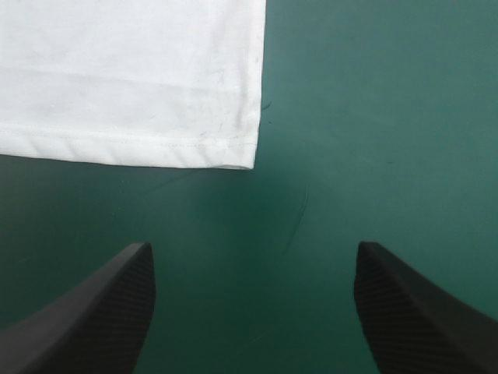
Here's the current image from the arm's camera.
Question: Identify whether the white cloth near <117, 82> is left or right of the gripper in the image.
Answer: With respect to the fingers, the white cloth near <117, 82> is located on the left.

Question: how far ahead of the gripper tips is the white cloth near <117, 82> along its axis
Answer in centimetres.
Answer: Measured along the approach axis, the fingertips are short of the white cloth near <117, 82> by 14.1 centimetres.

